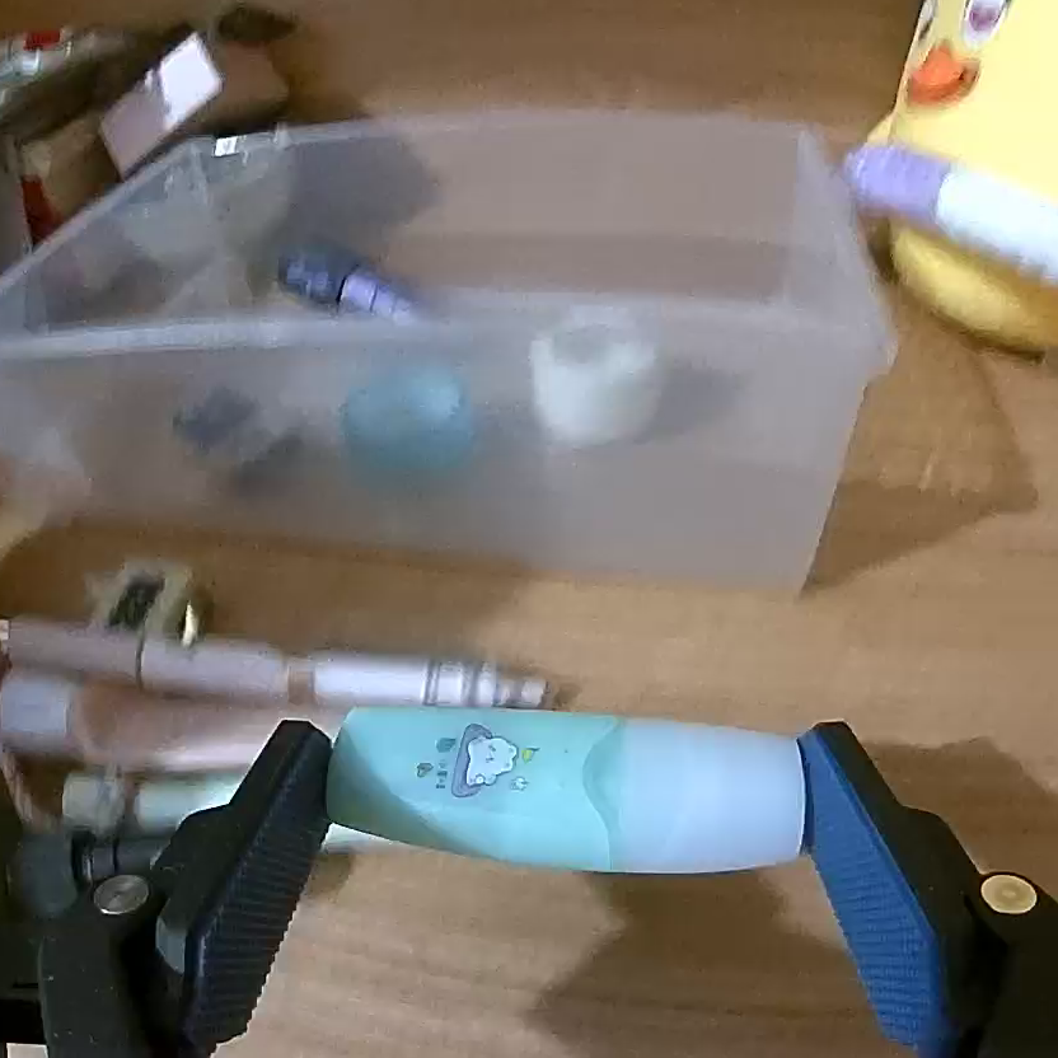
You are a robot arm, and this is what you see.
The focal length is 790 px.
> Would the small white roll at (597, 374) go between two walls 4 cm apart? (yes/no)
yes
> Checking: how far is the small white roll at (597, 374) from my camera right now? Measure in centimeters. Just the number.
15.5
